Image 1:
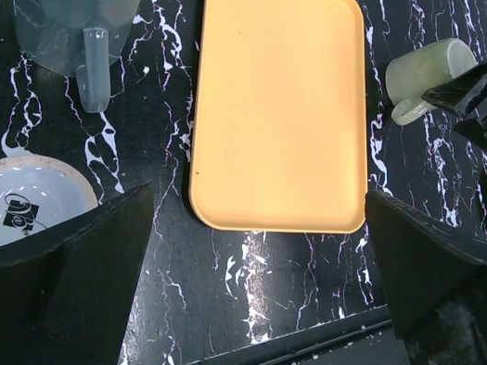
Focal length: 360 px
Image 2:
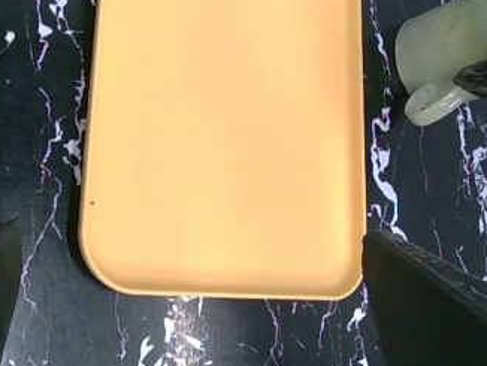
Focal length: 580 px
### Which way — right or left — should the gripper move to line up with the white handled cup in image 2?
right

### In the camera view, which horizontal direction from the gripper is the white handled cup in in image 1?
right

